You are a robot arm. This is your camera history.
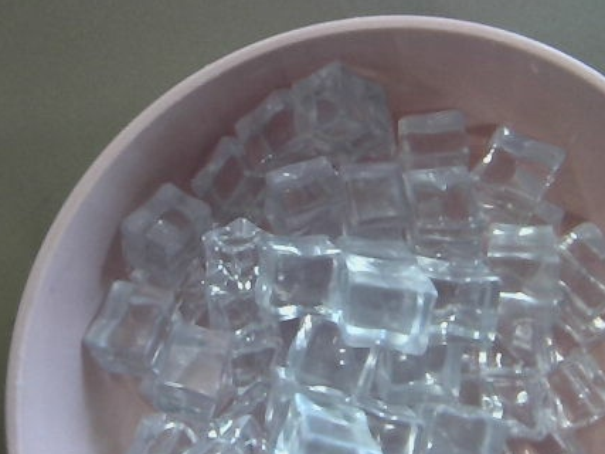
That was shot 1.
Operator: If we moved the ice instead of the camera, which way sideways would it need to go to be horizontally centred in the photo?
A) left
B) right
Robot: B
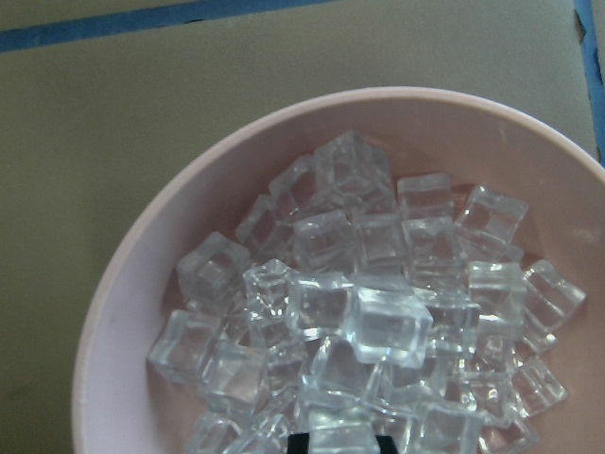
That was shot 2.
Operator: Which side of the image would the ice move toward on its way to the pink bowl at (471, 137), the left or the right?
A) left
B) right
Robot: B
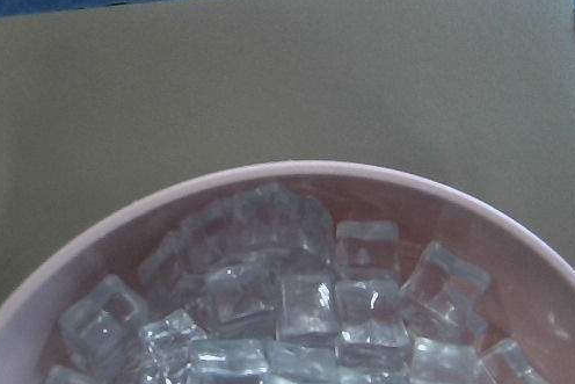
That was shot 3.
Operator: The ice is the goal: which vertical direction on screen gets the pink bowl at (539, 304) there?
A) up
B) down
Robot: A
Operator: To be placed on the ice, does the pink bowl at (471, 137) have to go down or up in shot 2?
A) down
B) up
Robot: A
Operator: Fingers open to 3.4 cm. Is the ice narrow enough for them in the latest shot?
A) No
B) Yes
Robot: B
